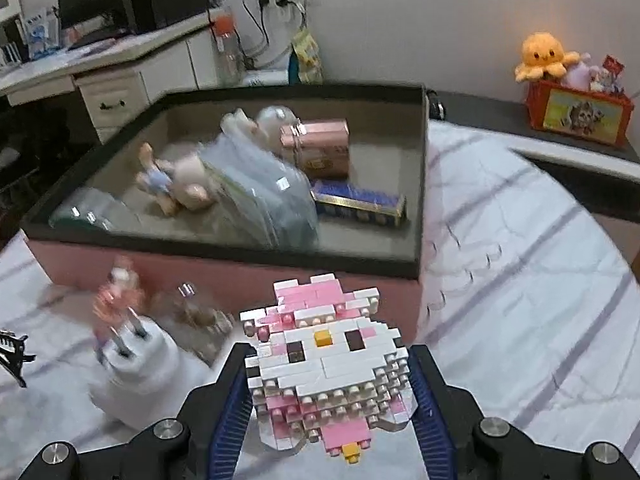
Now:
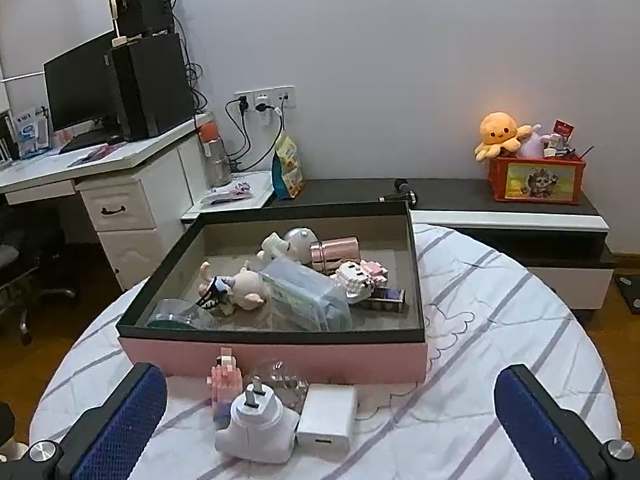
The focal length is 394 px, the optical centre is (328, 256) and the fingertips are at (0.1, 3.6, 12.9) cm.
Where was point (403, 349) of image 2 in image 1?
[383, 286]
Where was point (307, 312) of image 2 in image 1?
[252, 213]
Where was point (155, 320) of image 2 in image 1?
[60, 216]
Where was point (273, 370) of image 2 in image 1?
[182, 298]
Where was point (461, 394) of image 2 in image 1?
[470, 371]
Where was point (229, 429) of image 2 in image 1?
[105, 382]
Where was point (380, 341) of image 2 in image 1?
[349, 270]
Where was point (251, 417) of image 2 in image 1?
[121, 371]
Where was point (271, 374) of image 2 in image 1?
[176, 303]
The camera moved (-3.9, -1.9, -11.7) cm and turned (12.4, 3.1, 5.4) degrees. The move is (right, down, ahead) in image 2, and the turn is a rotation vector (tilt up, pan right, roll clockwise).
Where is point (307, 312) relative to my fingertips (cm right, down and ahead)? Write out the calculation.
Same point in image 1: (252, 213)
Lens distortion: small
With the camera's turn undone = (252, 213) rotated by (-12.4, -3.1, -5.4) degrees = (230, 307)
Parallax in x = 230 - 307 = -77 px
Pixels from centre = 230 - 328 = -98 px
Depth = (focal length × move right - pixels from centre × move ahead) / parallax = (394 × (-3.9) - (-98) × (-11.7)) / (-77) = (-1536.6 - 1146.6) / (-77) = -2683.2 / (-77) = 34.8 cm
Right of the camera = (x - centre x) × depth / focal length = (307 - 328) × 34.8 / 394 = -1.9 cm
Down from the camera = (y - centre y) × depth / focal length = (312 - 256) × 34.8 / 394 = 4.9 cm
Offset = (right, down, depth) - fingertips = (-1.9, 4.9, 34.8) - (0.1, 3.6, 12.9) = (-2.0, 1.3, 21.9) cm
Would closing now pinch that exact spot? no
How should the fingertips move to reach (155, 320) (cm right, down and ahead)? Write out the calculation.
Same point in image 1: (60, 216)
Lens distortion: too large to triangulate
Depth by eye ≈ 33.5 cm
Right of the camera ≈ -15.9 cm
Down from the camera ≈ 5.8 cm
Offset = (right, down, depth) - fingertips = (-15.9, 5.8, 33.5) - (0.1, 3.6, 12.9) = (-16.0, 2.2, 20.6) cm
Would closing now pinch that exact spot? no
